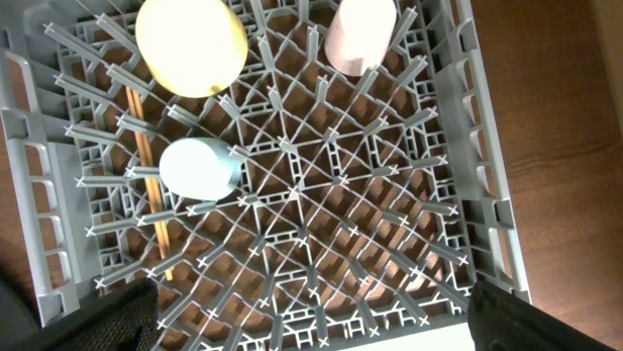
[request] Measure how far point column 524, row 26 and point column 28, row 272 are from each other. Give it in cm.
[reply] 73.3 cm
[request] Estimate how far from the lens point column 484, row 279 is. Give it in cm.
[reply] 41.2 cm
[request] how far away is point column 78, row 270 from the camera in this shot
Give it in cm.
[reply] 36.8 cm
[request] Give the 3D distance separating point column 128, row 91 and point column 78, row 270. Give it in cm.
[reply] 21.7 cm
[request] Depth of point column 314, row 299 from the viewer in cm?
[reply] 42.0 cm
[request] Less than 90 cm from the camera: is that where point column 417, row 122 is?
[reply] yes
